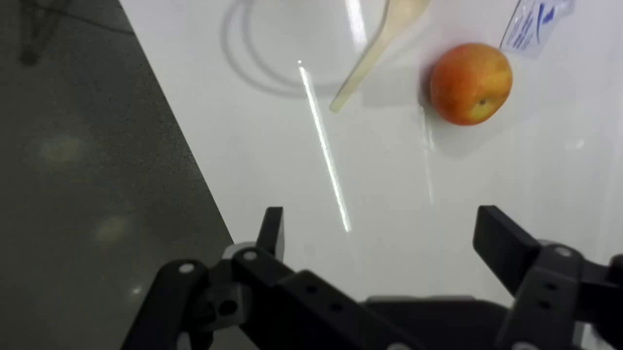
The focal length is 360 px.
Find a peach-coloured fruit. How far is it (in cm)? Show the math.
Position in the image: (470, 84)
Opposite edges: (441, 55), (497, 110)
Span in pixels = √((497 - 441)² + (110 - 55)²) = 78 px
Actual span ≈ 7.6 cm
Distance = focal length · actual span / span in pixels = 360 · 7.6 / 78 = 35.1 cm
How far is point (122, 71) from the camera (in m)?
1.168
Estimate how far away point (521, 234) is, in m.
0.129
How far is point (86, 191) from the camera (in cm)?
132.6
